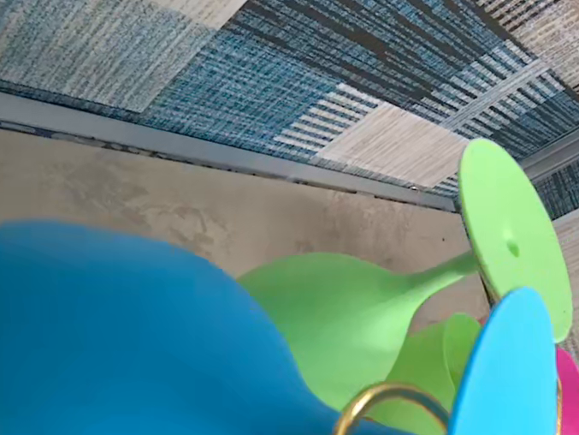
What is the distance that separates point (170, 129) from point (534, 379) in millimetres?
489

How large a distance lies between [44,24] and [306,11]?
0.581ft

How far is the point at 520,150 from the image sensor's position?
817mm

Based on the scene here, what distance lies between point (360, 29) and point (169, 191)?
20.5cm

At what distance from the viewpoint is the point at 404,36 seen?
1.731ft

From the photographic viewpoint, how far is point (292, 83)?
55.7cm

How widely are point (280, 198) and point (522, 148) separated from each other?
0.415 meters

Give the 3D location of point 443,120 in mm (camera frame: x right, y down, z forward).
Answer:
(189, -111, 685)

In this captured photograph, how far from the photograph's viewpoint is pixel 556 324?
0.195m

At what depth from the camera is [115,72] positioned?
49.6 cm

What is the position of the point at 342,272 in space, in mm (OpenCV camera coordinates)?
(24, 23, 252)

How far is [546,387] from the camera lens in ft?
0.421

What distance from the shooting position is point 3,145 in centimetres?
44.2

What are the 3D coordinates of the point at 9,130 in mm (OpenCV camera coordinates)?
(-177, -53, 450)

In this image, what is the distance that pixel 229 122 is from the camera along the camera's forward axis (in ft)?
1.932

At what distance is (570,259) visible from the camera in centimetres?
80.4

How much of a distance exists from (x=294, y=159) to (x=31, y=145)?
0.293 meters
